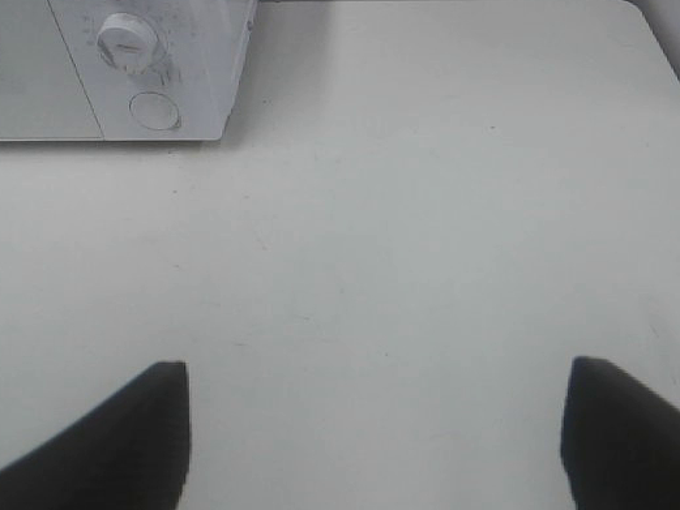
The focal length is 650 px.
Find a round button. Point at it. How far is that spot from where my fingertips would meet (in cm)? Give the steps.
Where the fingertips would meet: pixel (377, 405), depth ≈ 12.0 cm
Round button: pixel (155, 111), depth ≈ 49.8 cm
Ahead = object depth - fingertip depth = 49.8 - 12.0 = 37.8 cm
Right of the fingertips ≈ -16.8 cm
Down from the fingertips ≈ -12.6 cm
Distance = √(ahead² + right² + down²) = √(37.8² + (-16.8)² + (-12.6)²) = 43.2 cm
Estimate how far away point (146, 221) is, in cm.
48.1
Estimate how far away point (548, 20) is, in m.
0.666
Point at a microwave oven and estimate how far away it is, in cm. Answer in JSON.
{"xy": [88, 43], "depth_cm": 45.5}
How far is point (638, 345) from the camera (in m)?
0.401
